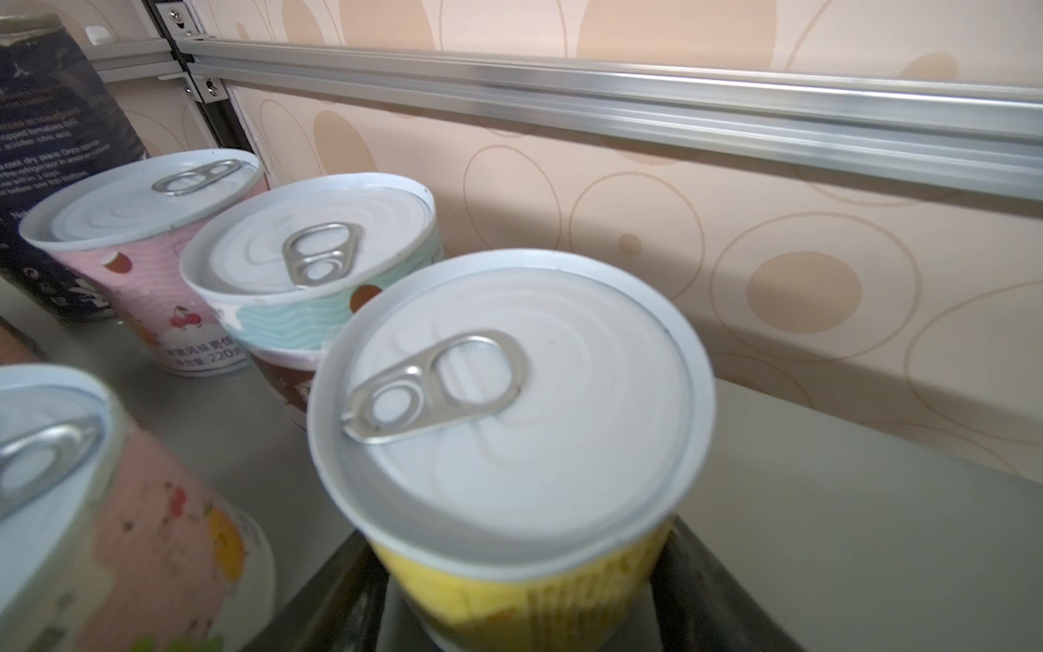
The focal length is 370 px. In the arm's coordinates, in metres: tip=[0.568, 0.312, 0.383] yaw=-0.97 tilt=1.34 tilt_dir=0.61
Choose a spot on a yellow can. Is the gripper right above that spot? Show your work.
Yellow can: pixel (508, 406)
Spot straight below the gripper: (517, 530)
Offset right in the picture ~ 0.001 m
Offset up in the picture ~ 0.002 m
Picture right, in the arm's axes = (cos(yaw), sin(yaw)) = (cos(-0.97), sin(-0.97)) = (0.565, -0.825)
Picture up, in the arm's axes = (-sin(yaw), cos(yaw)) = (0.825, 0.565)
Move = offset right * picture right + offset up * picture up = 0.001 * (0.565, -0.825) + 0.002 * (0.825, 0.565) = (0.002, 0.000) m
Goal = tip + move = (0.568, 0.312) + (0.002, 0.000) = (0.570, 0.312) m
Distance to move = sqrt(0.002**2 + 0.000**2) = 0.002 m
Lined up (within 0.02 m)? 0.002 < 0.02, so yes
